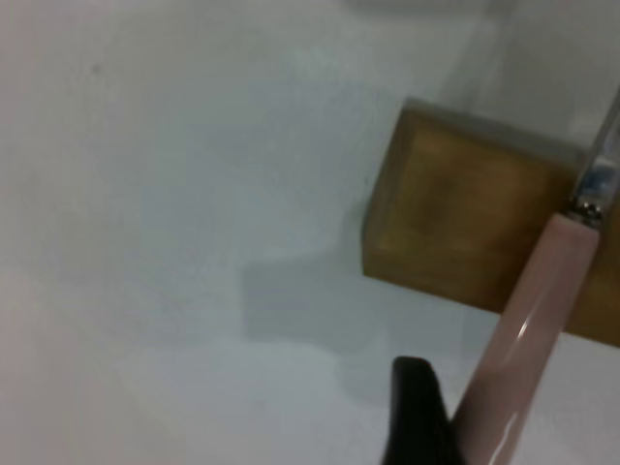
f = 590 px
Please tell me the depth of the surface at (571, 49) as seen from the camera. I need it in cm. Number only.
13.3
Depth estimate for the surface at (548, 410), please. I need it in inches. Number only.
6.6
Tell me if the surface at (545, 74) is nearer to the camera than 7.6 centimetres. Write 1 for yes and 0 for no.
0
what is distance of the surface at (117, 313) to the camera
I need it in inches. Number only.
6.5
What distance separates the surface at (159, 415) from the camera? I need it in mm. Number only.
177
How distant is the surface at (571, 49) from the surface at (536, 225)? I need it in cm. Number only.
4.1
